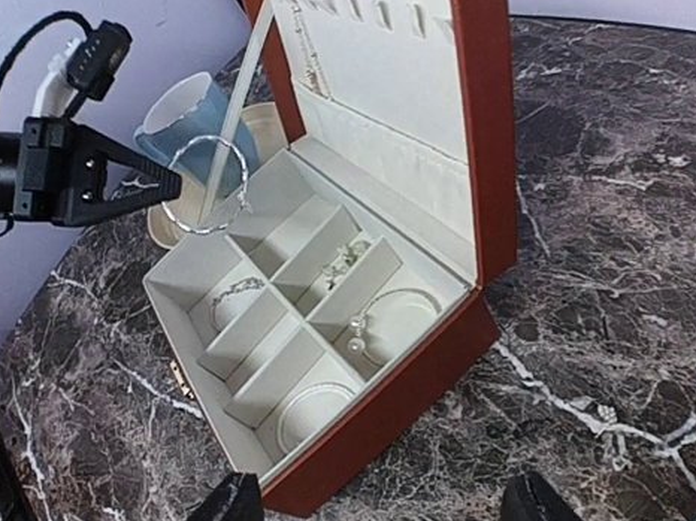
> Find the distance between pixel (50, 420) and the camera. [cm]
46cm
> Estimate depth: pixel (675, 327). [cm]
26cm
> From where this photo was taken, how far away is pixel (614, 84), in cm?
38cm
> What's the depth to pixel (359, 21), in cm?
26cm
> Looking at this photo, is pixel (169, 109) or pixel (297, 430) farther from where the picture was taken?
Pixel (169, 109)
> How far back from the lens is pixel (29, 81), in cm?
58cm
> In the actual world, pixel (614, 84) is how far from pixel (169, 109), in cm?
42cm
